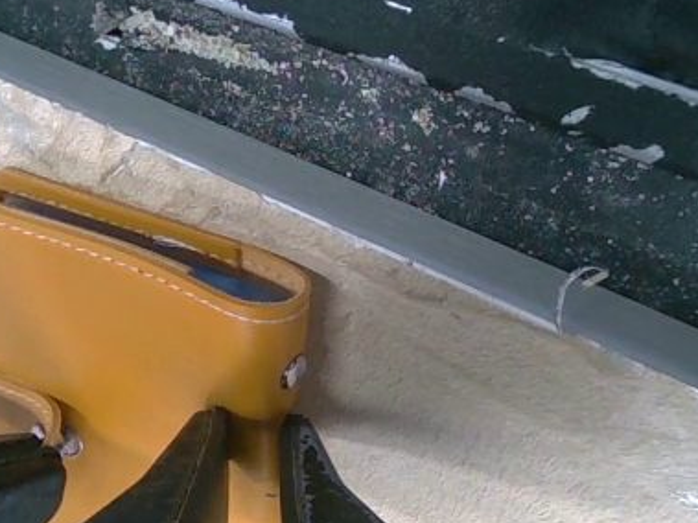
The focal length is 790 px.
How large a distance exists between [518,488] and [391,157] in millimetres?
62

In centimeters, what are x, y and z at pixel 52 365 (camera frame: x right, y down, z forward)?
(-6.0, 2.1, 15.5)

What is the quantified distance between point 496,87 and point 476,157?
29mm

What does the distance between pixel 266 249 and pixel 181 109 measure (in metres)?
0.035

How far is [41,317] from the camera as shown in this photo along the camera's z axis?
15.0cm

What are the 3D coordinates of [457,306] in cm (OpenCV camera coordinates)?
(1.7, 0.7, 12.8)

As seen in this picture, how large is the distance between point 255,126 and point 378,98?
0.026 metres

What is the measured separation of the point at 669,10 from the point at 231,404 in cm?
9.1

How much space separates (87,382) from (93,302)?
20 millimetres

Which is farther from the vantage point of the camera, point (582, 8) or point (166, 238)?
point (166, 238)

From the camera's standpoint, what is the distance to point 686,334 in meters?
0.129

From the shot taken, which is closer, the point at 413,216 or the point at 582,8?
the point at 582,8

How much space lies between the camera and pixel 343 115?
0.464 feet

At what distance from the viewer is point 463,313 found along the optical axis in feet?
0.421

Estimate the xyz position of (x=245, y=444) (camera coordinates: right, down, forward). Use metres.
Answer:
(-0.019, 0.033, 0.142)

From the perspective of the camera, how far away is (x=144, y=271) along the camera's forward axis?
0.135 m

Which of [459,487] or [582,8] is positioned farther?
[459,487]

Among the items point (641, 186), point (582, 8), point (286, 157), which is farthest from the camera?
point (286, 157)

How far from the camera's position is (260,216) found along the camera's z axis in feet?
0.446

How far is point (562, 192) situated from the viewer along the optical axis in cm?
13.1

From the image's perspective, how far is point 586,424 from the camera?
12.8cm

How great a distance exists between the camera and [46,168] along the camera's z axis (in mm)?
152

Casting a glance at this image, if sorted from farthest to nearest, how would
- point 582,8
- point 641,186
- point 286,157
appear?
point 286,157
point 641,186
point 582,8
